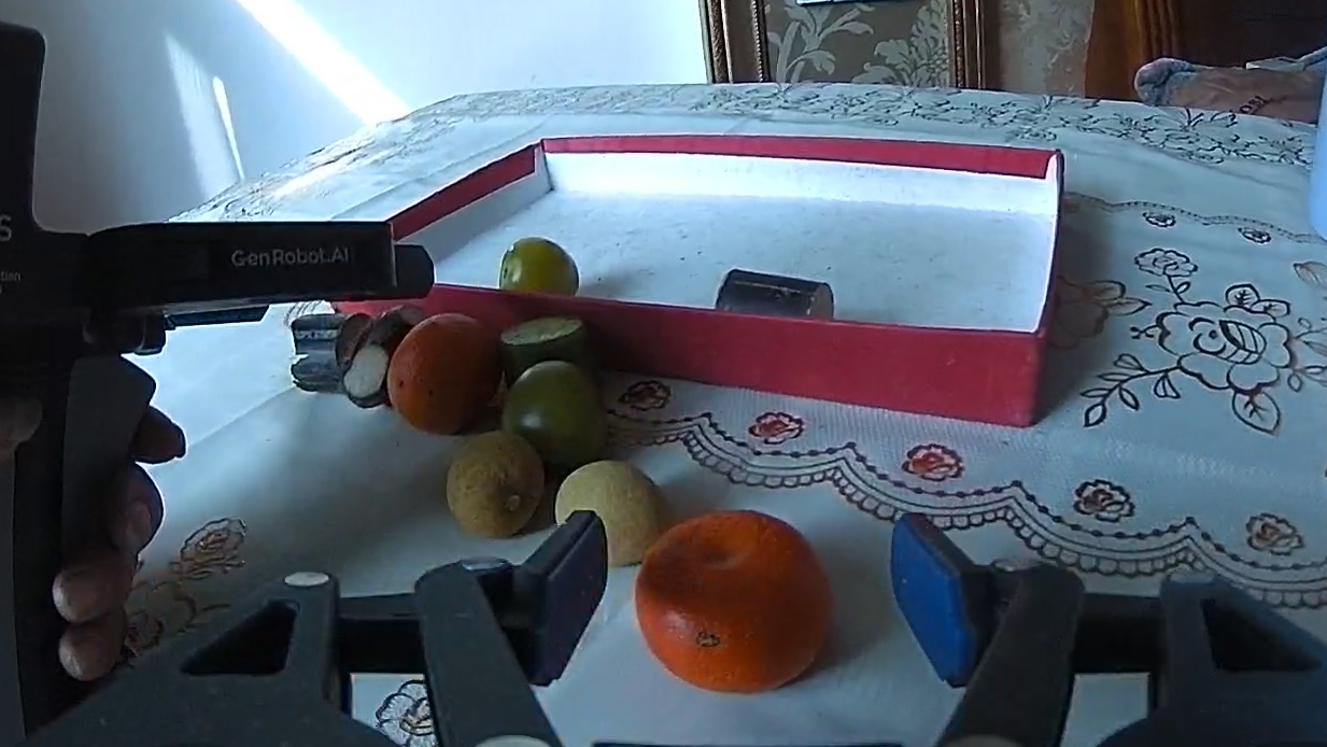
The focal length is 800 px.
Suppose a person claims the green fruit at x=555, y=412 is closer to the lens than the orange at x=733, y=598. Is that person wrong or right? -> wrong
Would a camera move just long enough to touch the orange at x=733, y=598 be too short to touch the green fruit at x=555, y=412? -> yes
